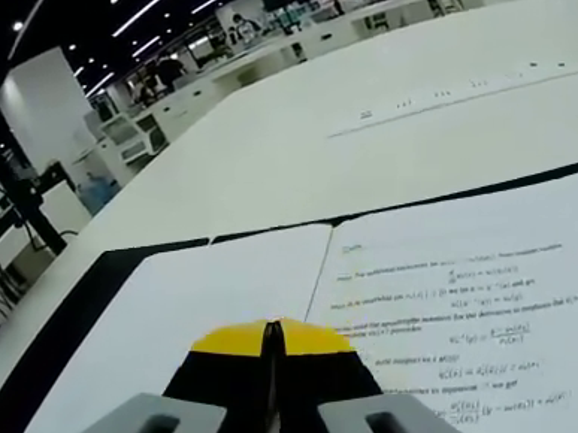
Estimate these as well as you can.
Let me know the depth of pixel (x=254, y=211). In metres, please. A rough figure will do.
0.25

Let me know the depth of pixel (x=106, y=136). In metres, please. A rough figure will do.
2.87

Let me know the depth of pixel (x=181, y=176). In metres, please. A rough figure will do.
0.43

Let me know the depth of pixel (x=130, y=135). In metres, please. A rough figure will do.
2.81

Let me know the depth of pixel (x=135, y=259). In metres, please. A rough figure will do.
0.28

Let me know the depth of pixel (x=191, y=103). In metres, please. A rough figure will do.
2.38

